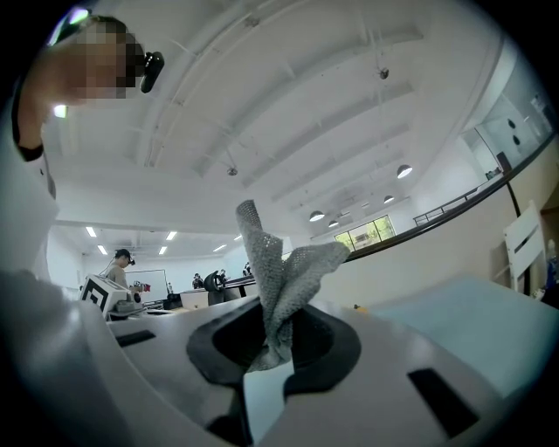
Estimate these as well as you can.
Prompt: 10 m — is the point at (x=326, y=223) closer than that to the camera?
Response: Yes

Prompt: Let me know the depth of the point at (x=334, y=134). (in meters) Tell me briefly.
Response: About 2.81 m.

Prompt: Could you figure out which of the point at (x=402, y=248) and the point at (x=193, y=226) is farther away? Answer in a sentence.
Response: The point at (x=193, y=226) is deeper.

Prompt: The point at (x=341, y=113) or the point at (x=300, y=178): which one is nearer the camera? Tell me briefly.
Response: the point at (x=341, y=113)

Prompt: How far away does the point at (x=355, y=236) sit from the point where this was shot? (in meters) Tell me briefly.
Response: Close to 5.67 m.

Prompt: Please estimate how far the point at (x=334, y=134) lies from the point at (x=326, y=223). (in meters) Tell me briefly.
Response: approx 4.29 m

